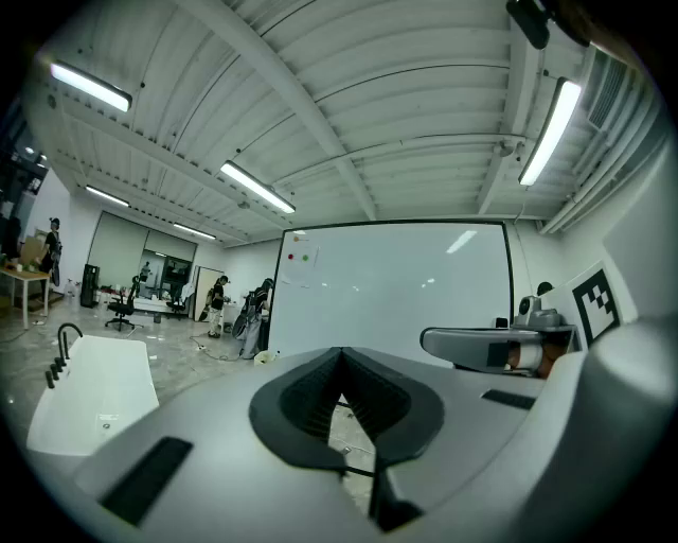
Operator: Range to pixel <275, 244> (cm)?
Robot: Around 403.5 centimeters.
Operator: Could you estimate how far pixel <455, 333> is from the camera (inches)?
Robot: Its depth is about 4.4 inches.
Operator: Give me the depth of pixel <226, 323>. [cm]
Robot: Depth: 381.7 centimeters.
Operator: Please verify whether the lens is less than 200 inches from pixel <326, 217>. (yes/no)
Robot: Yes
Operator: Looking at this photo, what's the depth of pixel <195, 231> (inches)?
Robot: I'd say 128.8 inches.
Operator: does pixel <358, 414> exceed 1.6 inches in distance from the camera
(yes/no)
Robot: Yes
